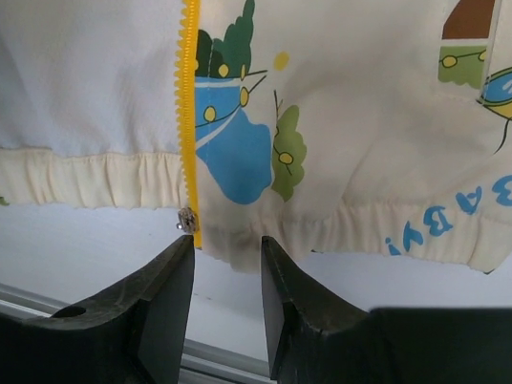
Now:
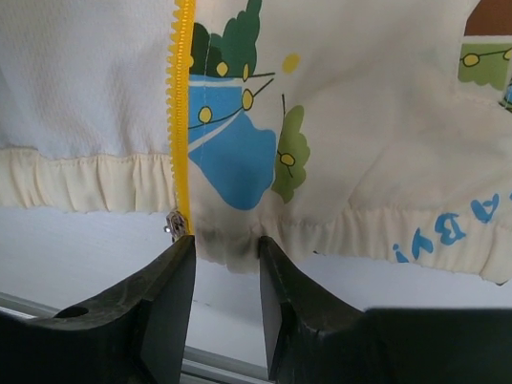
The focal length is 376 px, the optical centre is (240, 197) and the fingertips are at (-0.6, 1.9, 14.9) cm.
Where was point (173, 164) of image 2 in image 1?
[183, 161]
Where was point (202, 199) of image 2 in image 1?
[208, 195]
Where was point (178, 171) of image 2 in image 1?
[187, 168]
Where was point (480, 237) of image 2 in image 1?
[466, 228]
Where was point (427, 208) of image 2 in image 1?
[415, 202]
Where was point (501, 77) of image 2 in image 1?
[477, 77]
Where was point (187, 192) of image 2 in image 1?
[196, 188]
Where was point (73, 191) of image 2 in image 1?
[83, 188]
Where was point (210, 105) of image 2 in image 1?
[214, 105]
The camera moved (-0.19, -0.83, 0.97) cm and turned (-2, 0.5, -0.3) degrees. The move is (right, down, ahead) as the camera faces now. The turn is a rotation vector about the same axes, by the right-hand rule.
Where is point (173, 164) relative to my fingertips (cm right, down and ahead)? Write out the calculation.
Match in image 1: (183, 161)
Lens distortion: small
With the camera's turn undone = (183, 161) rotated by (2, -0.5, 0.3) degrees = (180, 147)
Shift in y = 147 − 164 = -17 px
Pixels from centre = 147 − 197 = -50 px
Depth = (focal length × move down − pixels from centre × move ahead) ÷ shift = (376 × (-0.83) − (-50) × 0.97) ÷ (-17) = (-312.08 − (-48.5)) ÷ (-17) = -263.58 ÷ (-17) = 15.5 cm
Right of the camera = (x − centre x) × depth ÷ focal length = (173 − 240) × 15.5 ÷ 376 = -2.8 cm
Down from the camera = (y − centre y) × depth ÷ focal length = (164 − 197) × 15.5 ÷ 376 = -1.4 cm
From the fingertips = (right, down, depth) − fingertips = (-2.8, -1.4, 15.5) − (-0.6, 1.9, 14.9) = (-2.2, -3.3, 0.6) cm
Between the fingers? no
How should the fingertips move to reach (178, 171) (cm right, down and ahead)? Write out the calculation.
Match in image 1: (187, 168)
Lens distortion: small
With the camera's turn undone = (187, 168) rotated by (2, -0.5, 0.3) degrees = (184, 154)
Shift in y = 154 − 171 = -17 px
Pixels from centre = 154 − 197 = -43 px
Depth = (focal length × move down − pixels from centre × move ahead) ÷ shift = (376 × (-0.83) − (-43) × 0.97) ÷ (-17) = (-312.08 − (-41.71)) ÷ (-17) = -270.37 ÷ (-17) = 15.9 cm
Right of the camera = (x − centre x) × depth ÷ focal length = (178 − 240) × 15.9 ÷ 376 = -2.6 cm
Down from the camera = (y − centre y) × depth ÷ focal length = (171 − 197) × 15.9 ÷ 376 = -1.1 cm
From the fingertips = (right, down, depth) − fingertips = (-2.6, -1.1, 15.9) − (-0.6, 1.9, 14.9) = (-2.0, -3.0, 1.0) cm
Between the fingers? no
